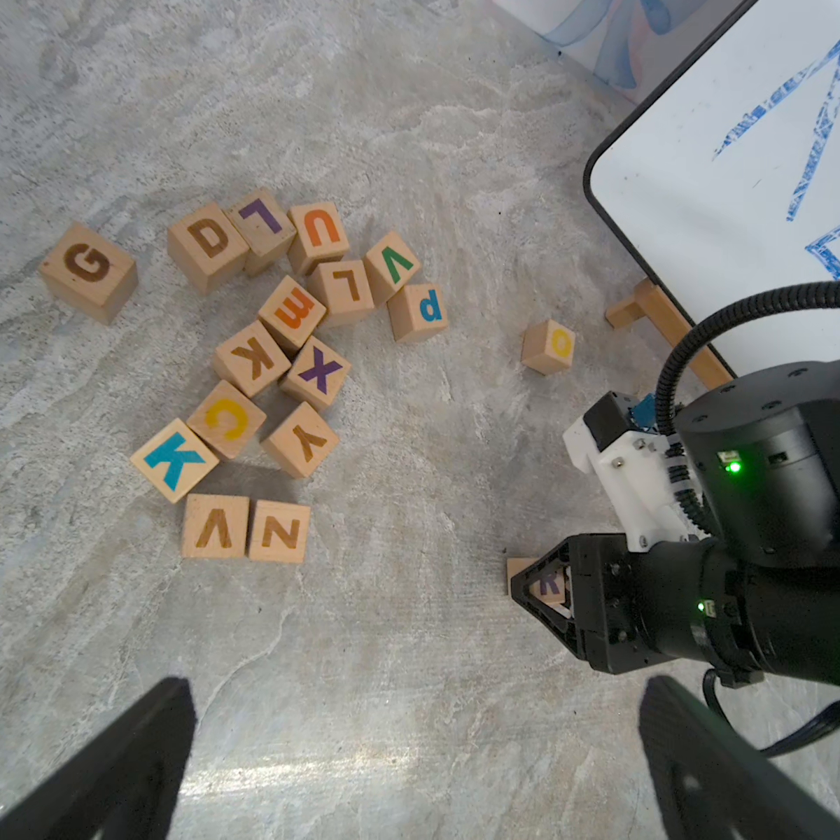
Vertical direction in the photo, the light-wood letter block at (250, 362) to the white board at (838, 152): up.
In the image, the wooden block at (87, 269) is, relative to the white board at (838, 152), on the left.
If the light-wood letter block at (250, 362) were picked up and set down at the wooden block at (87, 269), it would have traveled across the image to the left.
